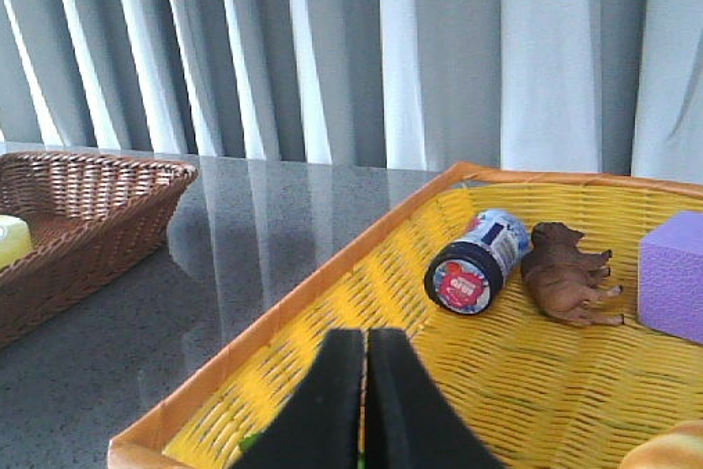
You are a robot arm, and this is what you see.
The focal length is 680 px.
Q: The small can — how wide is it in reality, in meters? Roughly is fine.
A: From the image, the width of the small can is estimated at 0.04 metres.
